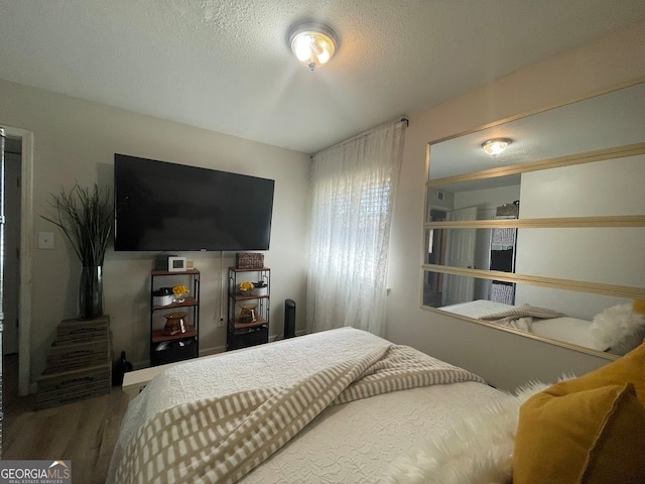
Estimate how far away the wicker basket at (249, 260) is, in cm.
276.6
